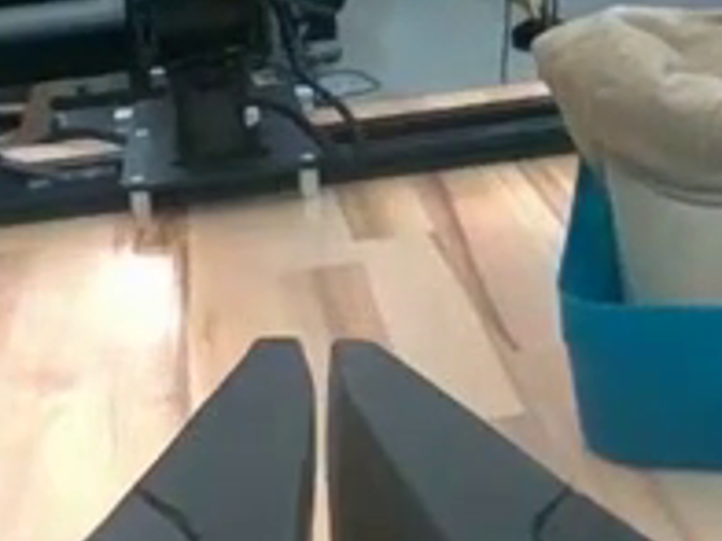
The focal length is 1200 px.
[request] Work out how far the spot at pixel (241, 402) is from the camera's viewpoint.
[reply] roughly 8.8 cm
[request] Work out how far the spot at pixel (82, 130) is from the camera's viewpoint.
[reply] roughly 90.9 cm
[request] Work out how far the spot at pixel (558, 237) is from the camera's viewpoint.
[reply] roughly 66.2 cm
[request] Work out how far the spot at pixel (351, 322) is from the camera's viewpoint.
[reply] roughly 58.4 cm
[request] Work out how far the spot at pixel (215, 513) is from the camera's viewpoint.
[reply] roughly 7.1 cm
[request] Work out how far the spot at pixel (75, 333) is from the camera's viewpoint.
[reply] roughly 59.9 cm
